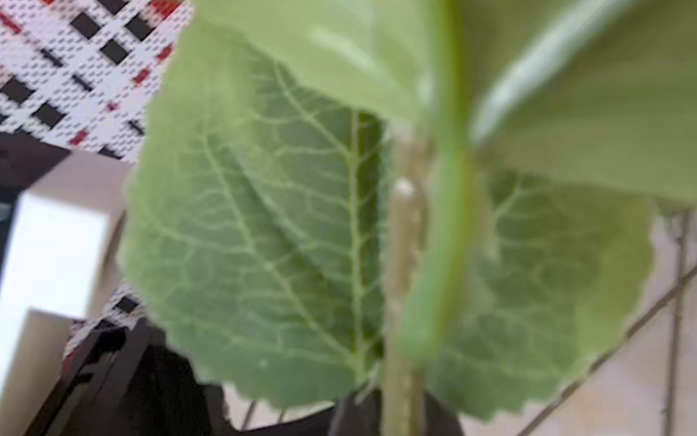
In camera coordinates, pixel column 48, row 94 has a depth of 54.0 centimeters.
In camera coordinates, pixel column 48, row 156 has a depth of 15.7 centimeters.
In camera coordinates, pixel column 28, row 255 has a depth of 14.5 centimeters.
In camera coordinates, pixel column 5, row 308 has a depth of 15.0 centimeters.
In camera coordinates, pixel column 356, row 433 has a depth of 8.6 centimeters.
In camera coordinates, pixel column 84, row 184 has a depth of 15.0 centimeters.
